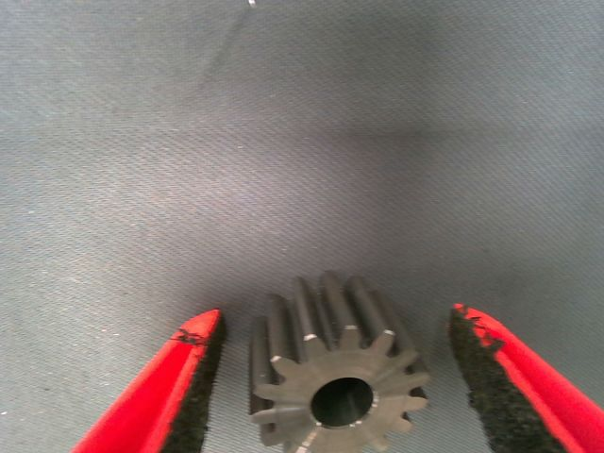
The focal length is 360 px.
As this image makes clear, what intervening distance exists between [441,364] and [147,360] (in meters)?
0.09

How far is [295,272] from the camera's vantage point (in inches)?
3.78

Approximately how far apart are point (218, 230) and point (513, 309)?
91 mm

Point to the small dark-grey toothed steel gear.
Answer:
(331, 382)

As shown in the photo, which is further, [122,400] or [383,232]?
[383,232]

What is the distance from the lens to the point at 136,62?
0.249 feet

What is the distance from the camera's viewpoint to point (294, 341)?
81 millimetres

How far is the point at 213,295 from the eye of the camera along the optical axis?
0.311 feet

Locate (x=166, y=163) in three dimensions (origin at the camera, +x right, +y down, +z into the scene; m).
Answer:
(-0.033, -0.013, 0.084)

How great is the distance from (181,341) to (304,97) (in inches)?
2.37

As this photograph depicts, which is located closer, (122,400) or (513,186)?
(122,400)

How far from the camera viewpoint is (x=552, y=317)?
113 millimetres

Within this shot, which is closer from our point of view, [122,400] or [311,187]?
[122,400]

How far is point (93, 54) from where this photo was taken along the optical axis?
0.07m

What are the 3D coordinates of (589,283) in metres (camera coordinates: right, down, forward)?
(0.088, 0.020, 0.112)

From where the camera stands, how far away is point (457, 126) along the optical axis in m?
0.09

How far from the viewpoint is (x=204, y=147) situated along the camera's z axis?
8.4 centimetres

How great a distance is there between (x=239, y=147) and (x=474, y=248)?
0.229 ft
